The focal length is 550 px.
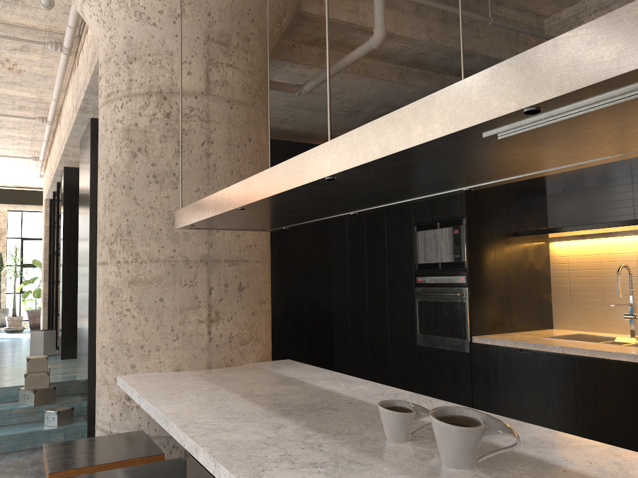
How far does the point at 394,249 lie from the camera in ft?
17.6

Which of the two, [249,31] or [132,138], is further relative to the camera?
[249,31]

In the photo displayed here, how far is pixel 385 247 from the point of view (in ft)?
18.1

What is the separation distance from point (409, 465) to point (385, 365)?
4.11 m

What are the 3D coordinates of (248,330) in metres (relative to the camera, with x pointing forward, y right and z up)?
(3.23, -0.41, -0.54)

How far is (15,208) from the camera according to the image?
1251 cm

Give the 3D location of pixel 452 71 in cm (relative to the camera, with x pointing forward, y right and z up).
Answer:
(508, 123, 154)

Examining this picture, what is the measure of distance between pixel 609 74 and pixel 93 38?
410 cm

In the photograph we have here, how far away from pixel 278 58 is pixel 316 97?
97 cm

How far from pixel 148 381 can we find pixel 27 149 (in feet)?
25.6

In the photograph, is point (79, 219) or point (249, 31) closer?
point (249, 31)

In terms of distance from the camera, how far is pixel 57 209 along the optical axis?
8.50 meters

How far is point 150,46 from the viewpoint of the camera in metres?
3.14

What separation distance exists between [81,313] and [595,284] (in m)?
4.85

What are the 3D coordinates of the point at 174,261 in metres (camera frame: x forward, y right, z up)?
(3.04, -0.79, -0.12)

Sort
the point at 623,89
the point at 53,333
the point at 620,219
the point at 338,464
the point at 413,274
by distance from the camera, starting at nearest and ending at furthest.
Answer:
the point at 623,89 < the point at 338,464 < the point at 620,219 < the point at 413,274 < the point at 53,333

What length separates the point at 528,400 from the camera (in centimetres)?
395

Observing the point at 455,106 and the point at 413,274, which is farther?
the point at 413,274

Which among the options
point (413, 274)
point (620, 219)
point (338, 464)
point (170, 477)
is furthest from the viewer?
point (413, 274)

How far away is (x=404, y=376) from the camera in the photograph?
519 cm

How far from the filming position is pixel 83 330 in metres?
5.45

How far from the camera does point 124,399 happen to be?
3036mm

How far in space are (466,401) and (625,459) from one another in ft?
10.3
